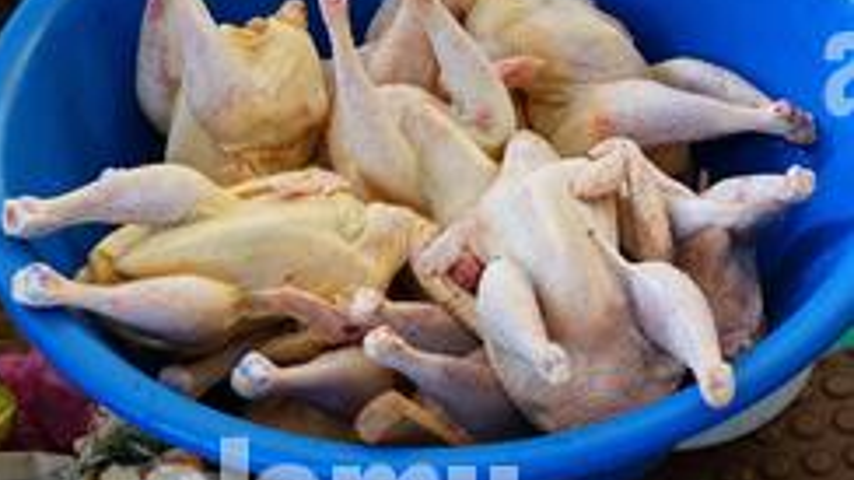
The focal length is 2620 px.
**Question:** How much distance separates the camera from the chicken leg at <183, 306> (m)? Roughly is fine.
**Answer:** 1.6

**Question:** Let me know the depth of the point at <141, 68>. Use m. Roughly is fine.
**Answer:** 1.8

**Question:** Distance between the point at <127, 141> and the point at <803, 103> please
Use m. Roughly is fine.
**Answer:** 0.5

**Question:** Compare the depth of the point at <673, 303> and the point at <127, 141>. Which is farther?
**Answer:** point at <127, 141>

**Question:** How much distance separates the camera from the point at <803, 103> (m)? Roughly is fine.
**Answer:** 1.7

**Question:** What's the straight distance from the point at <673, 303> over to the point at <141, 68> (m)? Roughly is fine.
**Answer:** 0.4

